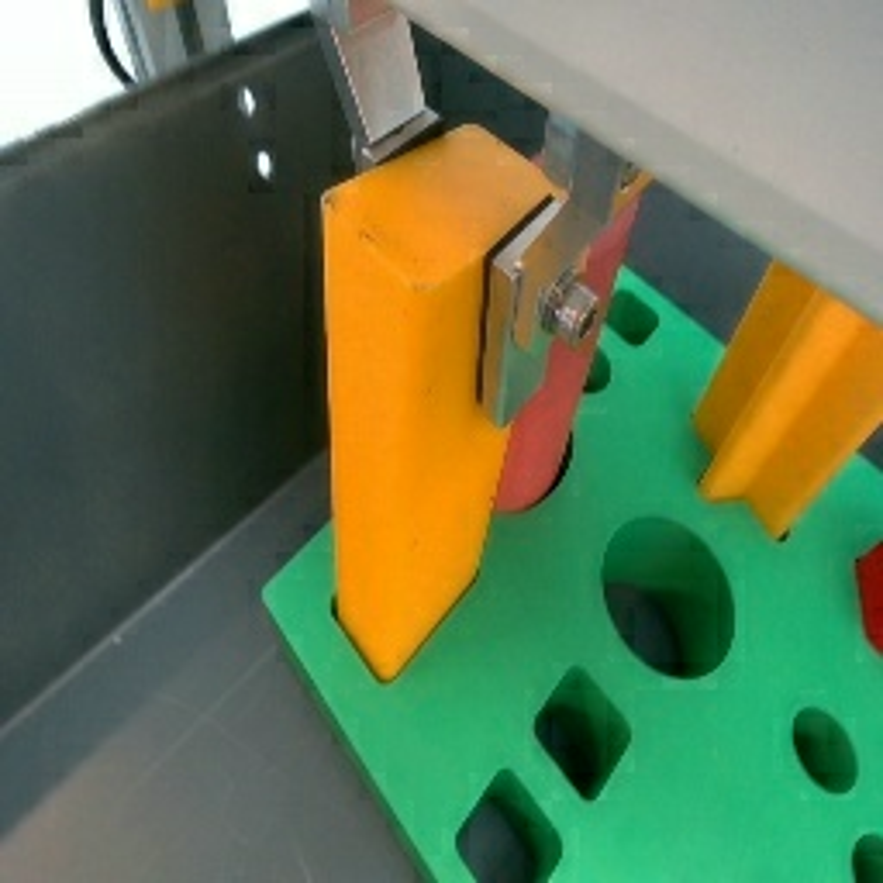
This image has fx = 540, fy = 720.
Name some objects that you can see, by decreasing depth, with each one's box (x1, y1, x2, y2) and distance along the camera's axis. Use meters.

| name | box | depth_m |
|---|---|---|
| red block | [855, 542, 883, 652] | 0.210 |
| red block | [497, 200, 638, 514] | 0.197 |
| green board with holes | [266, 272, 883, 883] | 0.194 |

